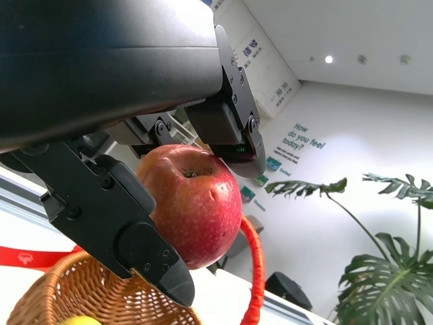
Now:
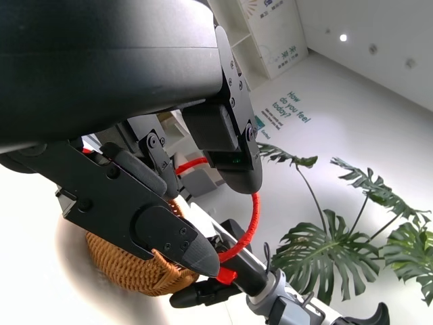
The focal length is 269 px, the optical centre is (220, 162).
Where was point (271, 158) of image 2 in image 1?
[297, 193]
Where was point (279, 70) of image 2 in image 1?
[278, 107]
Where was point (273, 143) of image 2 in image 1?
[295, 178]
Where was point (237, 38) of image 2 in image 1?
hidden
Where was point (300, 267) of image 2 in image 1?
[375, 314]
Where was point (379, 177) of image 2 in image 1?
[422, 180]
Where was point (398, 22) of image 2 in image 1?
[377, 28]
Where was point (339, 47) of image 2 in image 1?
[328, 68]
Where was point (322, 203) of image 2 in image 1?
[370, 227]
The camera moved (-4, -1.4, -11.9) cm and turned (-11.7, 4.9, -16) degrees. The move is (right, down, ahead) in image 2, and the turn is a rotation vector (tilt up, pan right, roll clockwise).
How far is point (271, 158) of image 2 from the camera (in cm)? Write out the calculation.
Same point in image 1: (297, 193)
Lens distortion: small
Without the rotation = (297, 193) rotated by (11.7, -4.9, 16) degrees = (269, 155)
Disparity in y = 155 - 158 = -3 px, too small to triangulate
Depth: about 217.5 cm
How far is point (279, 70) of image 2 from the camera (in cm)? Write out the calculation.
Same point in image 1: (278, 107)
Lens distortion: small
Without the rotation = (278, 107) rotated by (11.7, -4.9, 16) degrees = (278, 65)
Disparity in y = 65 - 70 = -5 px, too small to triangulate
Depth: about 408.2 cm
